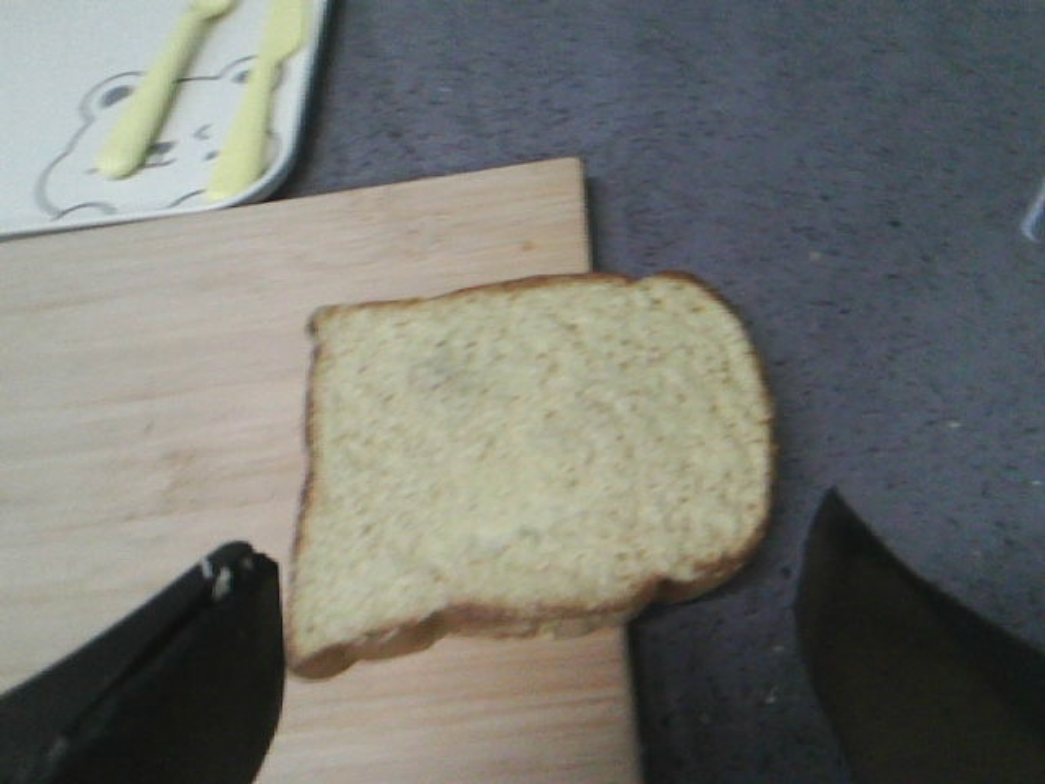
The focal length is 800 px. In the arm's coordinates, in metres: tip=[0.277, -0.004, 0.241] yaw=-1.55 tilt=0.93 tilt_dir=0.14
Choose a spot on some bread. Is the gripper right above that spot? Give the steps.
Bread: at (542, 449)
Spot straight below the gripper: (607, 726)
Gap right in the image ≈ -0.012 m
Gap up in the image ≈ 0.072 m
Image right, in the arm's axes = (cos(yaw), sin(yaw)) = (cos(-1.55), sin(-1.55)) = (0.021, -1.000)
Image up, in the arm's axes = (-sin(yaw), cos(yaw)) = (1.000, 0.021)
Move = gap right × image right + gap up × image up = -0.012 × (0.021, -1.000) + 0.072 × (1.000, 0.021) = (0.072, 0.014) m
New position = tip + move = (0.277, -0.004) + (0.072, 0.014) = (0.349, 0.010) m
Distance to move = √(0.072² + 0.014²) = 0.073 m
Lined up (within 0.02 m)? 0.073 ≥ 0.02, so no
